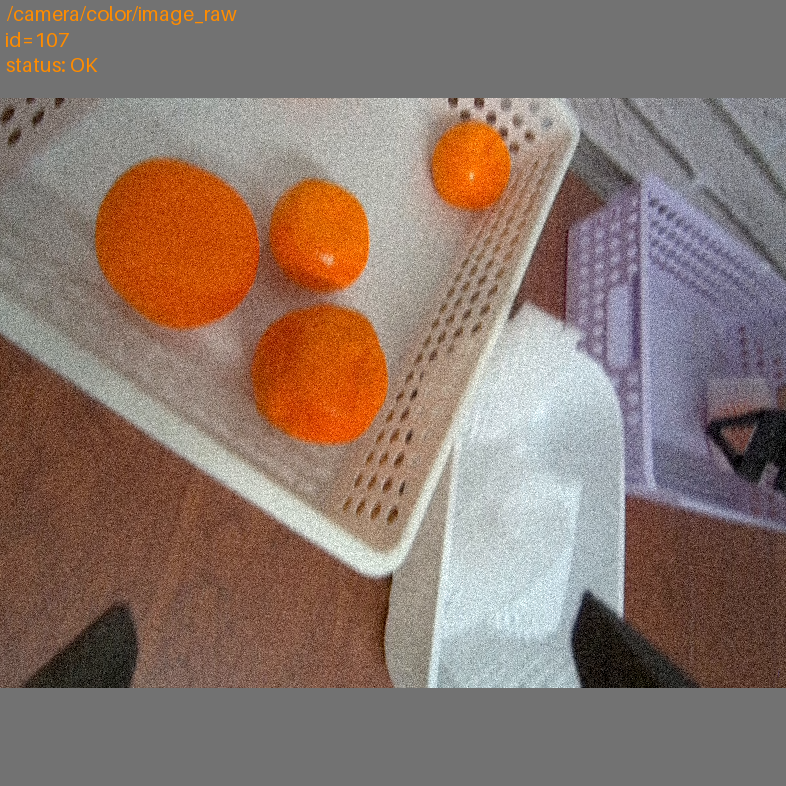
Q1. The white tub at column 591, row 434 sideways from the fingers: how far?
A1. 181 millimetres right

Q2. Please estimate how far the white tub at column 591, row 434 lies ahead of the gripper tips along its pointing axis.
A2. 222 millimetres

